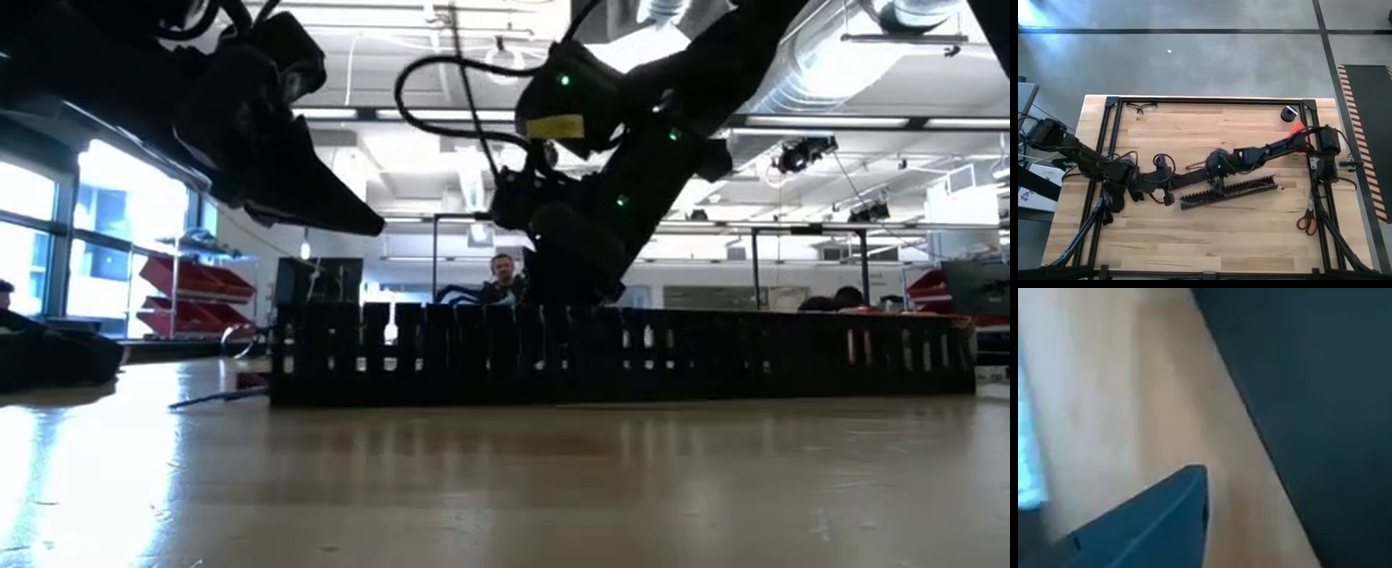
[request] From where this photo was taken, how far away is the strip @ (1342, 382)?
[reply] 9.7 centimetres.
[request] From where this photo was taken, how far away is the spot at (1273, 428)?
[reply] 9.9 centimetres.
[request] From where this photo was taken, how far away is the spot at (1283, 518)?
[reply] 9.9 centimetres.
[request] From where this photo was taken, how far away is the spot at (1256, 481)?
[reply] 10.1 centimetres.
[request] From where this photo was taken, how far away is the spot at (1127, 558)?
[reply] 7.3 centimetres.
[request] From where this photo was taken, how far away is the spot at (1077, 533)?
[reply] 7.9 centimetres.
